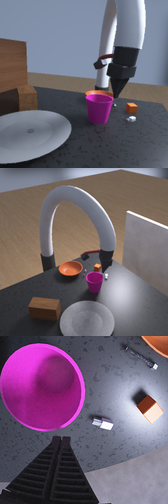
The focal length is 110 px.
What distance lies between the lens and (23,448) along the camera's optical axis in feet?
0.840

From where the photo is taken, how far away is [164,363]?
5.46 inches

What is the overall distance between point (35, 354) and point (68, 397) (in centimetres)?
7.2

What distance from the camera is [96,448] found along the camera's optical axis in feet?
0.809

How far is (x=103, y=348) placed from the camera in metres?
0.137

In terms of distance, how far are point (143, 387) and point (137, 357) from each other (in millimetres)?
53

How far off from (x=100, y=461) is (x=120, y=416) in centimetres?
13.9

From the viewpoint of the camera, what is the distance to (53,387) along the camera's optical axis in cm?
16.8

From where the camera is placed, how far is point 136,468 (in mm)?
473

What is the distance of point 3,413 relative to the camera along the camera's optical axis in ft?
0.653

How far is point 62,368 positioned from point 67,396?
0.137 ft

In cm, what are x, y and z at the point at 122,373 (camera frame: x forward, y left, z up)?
(15.6, -5.8, 7.1)

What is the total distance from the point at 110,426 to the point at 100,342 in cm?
13.8

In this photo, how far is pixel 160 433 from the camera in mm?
221

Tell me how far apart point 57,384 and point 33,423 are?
0.075 m

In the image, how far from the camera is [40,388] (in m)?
0.162

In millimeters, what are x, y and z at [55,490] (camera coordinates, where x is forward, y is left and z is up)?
(68, 20, -49)

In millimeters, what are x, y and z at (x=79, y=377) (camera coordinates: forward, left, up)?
(89, 4, 35)
